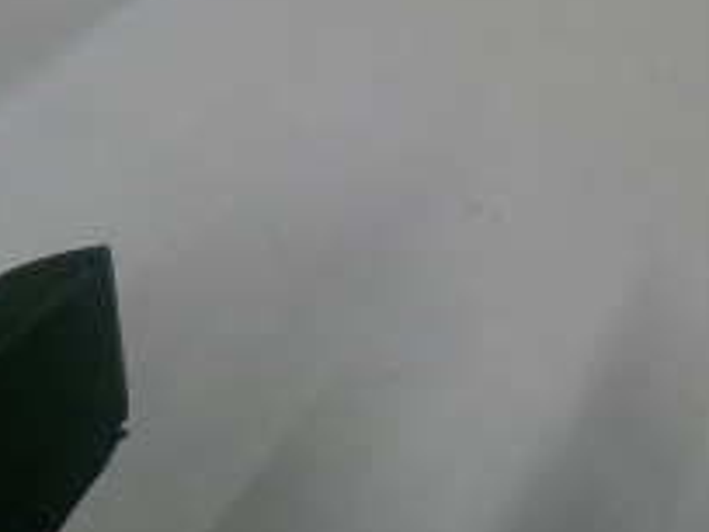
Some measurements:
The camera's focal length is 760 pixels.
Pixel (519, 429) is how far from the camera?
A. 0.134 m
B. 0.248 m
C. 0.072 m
A.

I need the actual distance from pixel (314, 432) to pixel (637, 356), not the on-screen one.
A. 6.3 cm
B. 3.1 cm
A.

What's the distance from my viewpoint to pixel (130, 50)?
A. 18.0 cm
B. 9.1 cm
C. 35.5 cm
A.

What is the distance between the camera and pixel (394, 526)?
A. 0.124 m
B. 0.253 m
A.

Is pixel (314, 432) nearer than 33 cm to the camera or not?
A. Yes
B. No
A.

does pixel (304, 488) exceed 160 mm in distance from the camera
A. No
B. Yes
A.

